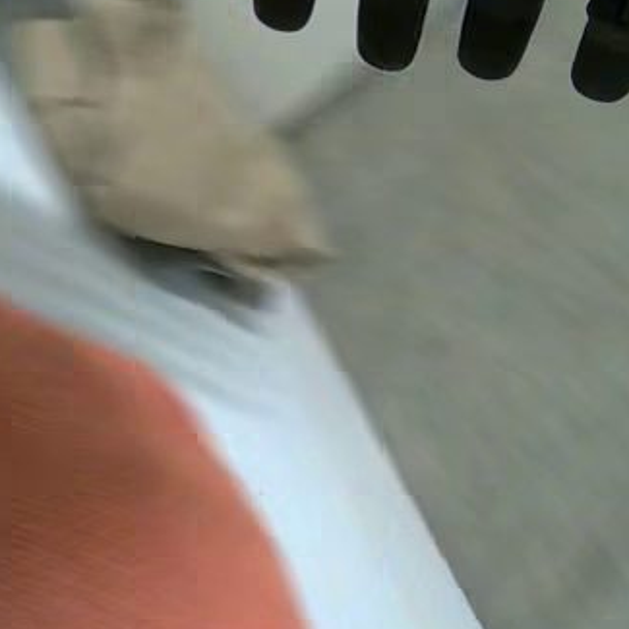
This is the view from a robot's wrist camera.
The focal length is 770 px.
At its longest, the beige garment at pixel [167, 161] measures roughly 22 cm.
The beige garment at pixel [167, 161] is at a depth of 44 cm.
